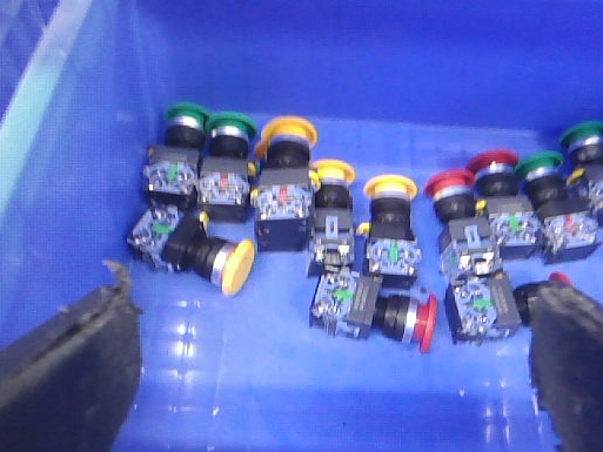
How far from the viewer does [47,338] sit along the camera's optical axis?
0.081 meters

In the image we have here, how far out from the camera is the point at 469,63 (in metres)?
0.407

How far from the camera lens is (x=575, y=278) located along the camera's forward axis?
1.325 ft

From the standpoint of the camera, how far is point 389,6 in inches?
14.46

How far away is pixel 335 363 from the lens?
1.222 ft

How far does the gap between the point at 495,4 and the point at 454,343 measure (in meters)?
0.223

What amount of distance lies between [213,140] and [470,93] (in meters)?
0.198

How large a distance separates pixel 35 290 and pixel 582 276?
34.6cm

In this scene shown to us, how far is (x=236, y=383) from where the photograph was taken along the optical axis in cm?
36.7

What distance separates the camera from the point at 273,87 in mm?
437

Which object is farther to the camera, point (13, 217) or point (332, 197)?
point (332, 197)

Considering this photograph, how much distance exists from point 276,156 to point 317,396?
155 millimetres

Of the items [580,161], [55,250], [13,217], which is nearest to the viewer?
[13,217]

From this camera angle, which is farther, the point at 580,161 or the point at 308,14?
the point at 580,161

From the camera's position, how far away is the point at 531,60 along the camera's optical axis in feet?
1.318

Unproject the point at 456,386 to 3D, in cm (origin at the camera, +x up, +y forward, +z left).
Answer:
(-10.1, 36.6, -9.7)

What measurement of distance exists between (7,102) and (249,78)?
0.170 metres

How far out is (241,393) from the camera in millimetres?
364

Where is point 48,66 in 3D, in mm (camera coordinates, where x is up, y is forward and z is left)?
(75, 272, 117)

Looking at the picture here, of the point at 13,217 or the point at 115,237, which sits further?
the point at 115,237

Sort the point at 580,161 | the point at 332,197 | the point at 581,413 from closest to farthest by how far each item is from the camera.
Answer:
the point at 581,413
the point at 332,197
the point at 580,161

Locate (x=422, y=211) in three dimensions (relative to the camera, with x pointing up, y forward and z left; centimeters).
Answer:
(1.0, 42.4, -9.0)

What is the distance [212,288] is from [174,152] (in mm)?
99
